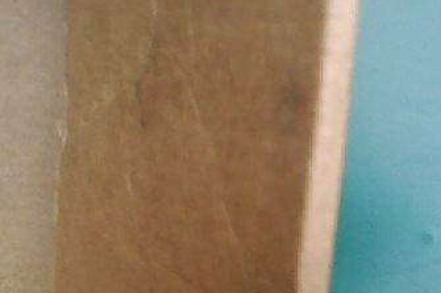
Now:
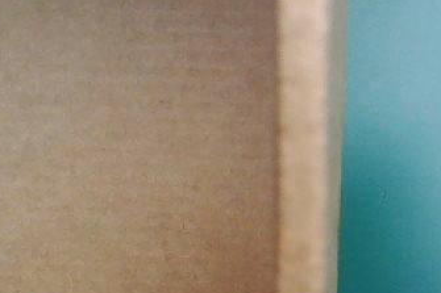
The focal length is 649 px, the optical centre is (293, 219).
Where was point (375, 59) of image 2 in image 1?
out of view
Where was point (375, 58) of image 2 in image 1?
out of view
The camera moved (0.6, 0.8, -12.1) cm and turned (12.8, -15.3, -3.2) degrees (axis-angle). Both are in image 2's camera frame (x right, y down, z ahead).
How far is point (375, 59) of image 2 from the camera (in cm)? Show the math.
Same point in image 1: out of view, so can't triangulate
Estimated depth ≈ 31.4 cm
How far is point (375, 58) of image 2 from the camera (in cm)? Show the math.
Same point in image 1: out of view, so can't triangulate
Estimated depth ≈ 31.4 cm
